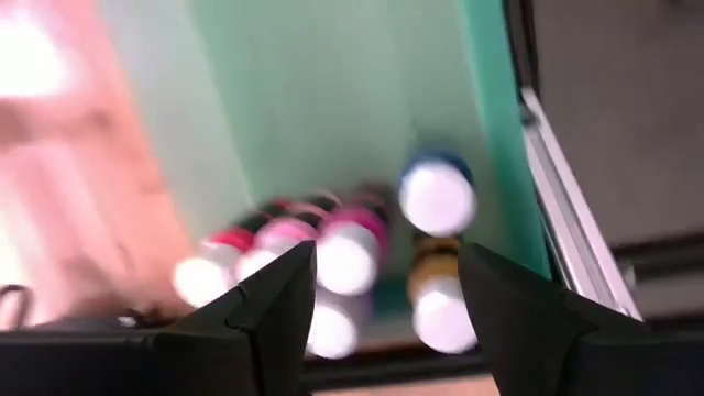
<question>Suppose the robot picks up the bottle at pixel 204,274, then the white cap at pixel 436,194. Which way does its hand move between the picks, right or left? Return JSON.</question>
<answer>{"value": "right"}</answer>
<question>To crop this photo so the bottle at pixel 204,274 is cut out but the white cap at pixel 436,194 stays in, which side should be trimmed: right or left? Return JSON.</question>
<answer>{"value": "left"}</answer>
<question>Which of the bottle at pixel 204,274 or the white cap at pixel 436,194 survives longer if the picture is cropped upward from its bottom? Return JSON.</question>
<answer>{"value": "the white cap"}</answer>
